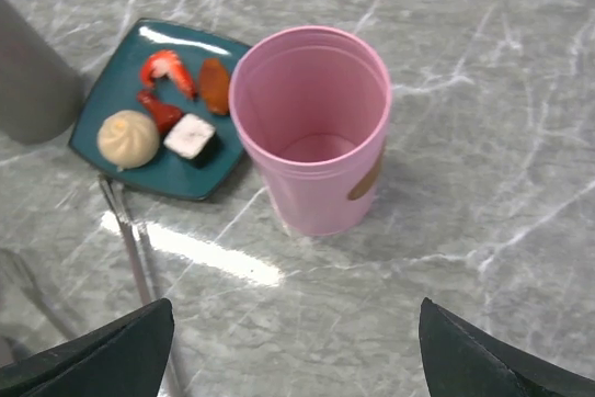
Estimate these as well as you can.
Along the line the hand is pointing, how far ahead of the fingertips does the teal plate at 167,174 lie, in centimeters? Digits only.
25.7
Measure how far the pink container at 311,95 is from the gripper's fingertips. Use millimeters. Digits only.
267
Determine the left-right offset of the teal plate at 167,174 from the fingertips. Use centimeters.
left 13.9
